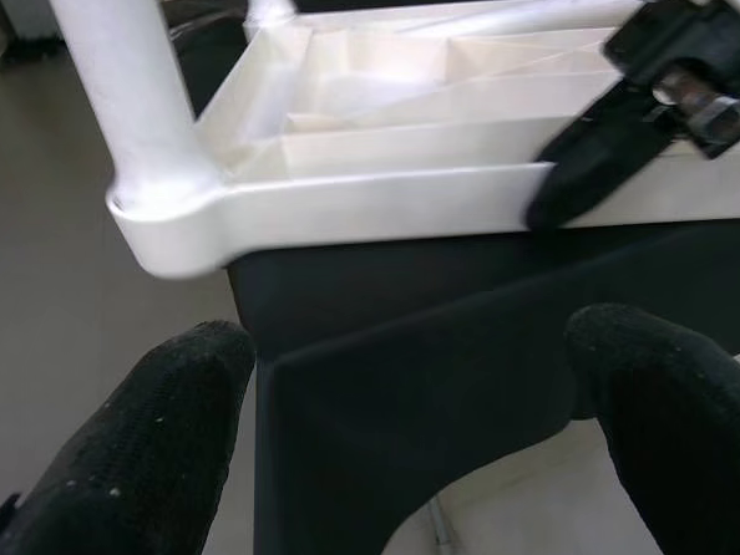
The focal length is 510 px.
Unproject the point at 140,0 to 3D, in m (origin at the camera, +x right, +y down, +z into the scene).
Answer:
(-0.086, -0.104, 0.188)

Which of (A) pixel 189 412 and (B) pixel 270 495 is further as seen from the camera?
(B) pixel 270 495

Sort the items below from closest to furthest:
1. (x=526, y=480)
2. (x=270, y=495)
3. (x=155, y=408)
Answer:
(x=155, y=408) → (x=270, y=495) → (x=526, y=480)

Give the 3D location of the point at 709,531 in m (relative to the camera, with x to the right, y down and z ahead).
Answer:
(0.043, 0.033, 0.064)

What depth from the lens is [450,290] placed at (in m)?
0.231

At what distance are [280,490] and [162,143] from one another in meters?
0.161

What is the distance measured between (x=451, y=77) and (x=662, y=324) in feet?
1.159

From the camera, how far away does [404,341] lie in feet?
0.734

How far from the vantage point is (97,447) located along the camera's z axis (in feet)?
0.209

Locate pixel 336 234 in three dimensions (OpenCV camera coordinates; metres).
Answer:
(-0.017, -0.021, 0.256)

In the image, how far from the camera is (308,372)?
213mm

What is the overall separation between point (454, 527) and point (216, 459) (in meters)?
0.835

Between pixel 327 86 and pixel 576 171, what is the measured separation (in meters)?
0.253

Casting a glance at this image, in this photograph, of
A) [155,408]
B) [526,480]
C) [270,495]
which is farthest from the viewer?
[526,480]

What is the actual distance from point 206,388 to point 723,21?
18.9 centimetres

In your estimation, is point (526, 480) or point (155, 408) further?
point (526, 480)

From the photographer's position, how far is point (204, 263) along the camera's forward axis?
25.1 cm

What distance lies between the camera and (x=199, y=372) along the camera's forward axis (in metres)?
0.080

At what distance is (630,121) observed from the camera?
0.627 ft

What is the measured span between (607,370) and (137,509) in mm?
73

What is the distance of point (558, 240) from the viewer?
242 mm

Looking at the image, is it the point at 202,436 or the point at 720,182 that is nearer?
the point at 202,436

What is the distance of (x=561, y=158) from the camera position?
222 millimetres
